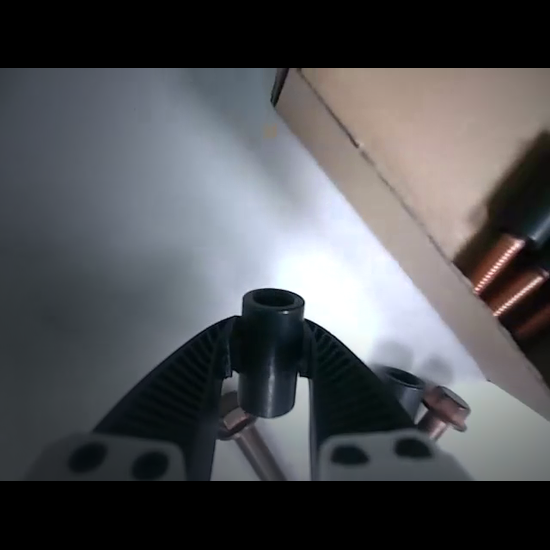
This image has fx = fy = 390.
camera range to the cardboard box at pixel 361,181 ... 116 millimetres
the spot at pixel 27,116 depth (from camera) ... 135 millimetres
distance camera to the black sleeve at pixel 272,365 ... 121 millimetres
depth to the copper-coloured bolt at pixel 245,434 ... 159 millimetres
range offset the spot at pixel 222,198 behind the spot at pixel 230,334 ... 23 millimetres
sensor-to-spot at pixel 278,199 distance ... 148 millimetres
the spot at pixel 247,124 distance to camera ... 142 millimetres
